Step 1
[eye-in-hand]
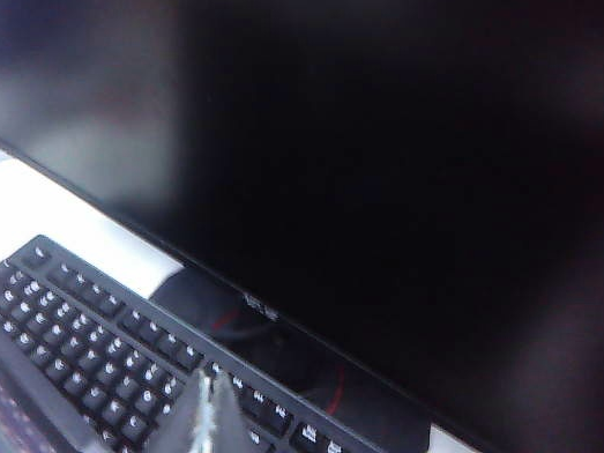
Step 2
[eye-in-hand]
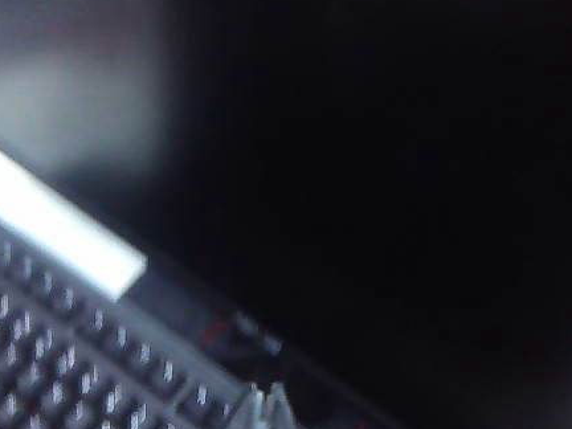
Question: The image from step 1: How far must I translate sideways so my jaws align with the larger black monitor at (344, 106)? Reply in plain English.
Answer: 4.3 centimeters right to line up with the larger black monitor at (344, 106).

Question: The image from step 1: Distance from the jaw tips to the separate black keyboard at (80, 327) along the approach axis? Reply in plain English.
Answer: 23.4 centimeters along the approach axis.

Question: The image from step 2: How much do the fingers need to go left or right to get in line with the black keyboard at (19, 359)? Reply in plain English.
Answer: Probably 17.0 centimeters left.

